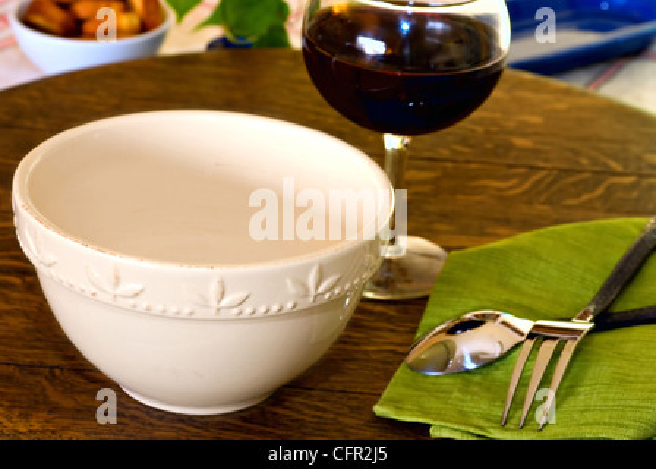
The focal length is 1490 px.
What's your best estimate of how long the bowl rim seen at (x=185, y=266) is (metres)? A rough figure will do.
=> 0.14 metres.
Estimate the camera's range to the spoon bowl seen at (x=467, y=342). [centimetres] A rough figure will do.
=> 62 centimetres.
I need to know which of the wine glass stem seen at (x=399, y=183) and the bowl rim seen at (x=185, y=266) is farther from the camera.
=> The wine glass stem.
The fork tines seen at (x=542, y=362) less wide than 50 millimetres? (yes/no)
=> Yes.
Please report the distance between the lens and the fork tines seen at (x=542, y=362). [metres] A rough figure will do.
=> 0.60 metres.
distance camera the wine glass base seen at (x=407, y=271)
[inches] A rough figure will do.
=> 27 inches.
